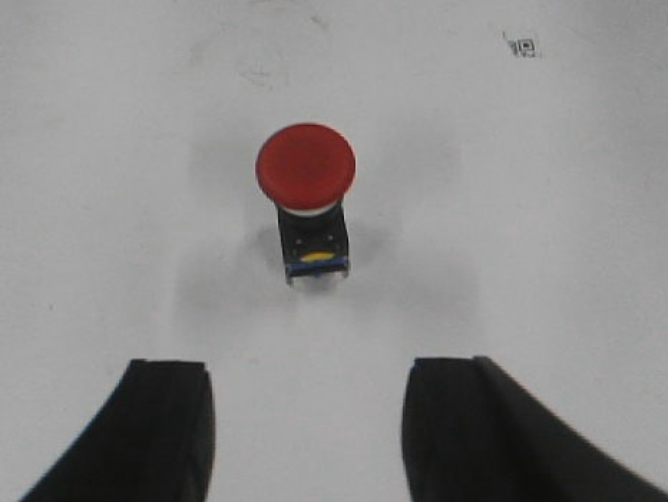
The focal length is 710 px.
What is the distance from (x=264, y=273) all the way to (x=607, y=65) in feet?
0.70

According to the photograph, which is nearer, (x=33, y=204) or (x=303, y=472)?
(x=303, y=472)

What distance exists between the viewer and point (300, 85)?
1.240 feet

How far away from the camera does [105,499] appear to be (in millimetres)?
78

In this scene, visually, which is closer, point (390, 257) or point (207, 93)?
point (390, 257)

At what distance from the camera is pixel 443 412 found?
0.10 meters

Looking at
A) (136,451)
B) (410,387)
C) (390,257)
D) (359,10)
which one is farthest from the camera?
(359,10)

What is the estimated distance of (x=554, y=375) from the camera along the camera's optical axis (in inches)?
12.41

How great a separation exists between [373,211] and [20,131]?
0.19m

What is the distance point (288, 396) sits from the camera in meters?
0.31

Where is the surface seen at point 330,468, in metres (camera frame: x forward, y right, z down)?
(0.299, -0.002, 0.090)

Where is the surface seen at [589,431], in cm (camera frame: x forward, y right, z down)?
(30.6, 10.6, 7.5)

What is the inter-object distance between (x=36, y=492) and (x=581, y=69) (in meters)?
0.36

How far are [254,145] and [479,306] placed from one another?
0.14m

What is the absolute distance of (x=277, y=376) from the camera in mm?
314

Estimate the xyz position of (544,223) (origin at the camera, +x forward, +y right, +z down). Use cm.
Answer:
(34.4, 10.0, -1.4)

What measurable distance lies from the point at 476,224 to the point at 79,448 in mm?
278

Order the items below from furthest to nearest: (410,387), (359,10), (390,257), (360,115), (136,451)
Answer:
(359,10) → (360,115) → (390,257) → (410,387) → (136,451)

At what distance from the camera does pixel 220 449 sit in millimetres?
301

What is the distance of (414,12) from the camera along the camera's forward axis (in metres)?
0.40

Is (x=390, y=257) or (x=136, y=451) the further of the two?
(x=390, y=257)

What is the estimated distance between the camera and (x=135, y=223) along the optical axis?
344mm

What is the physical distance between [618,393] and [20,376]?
259 mm
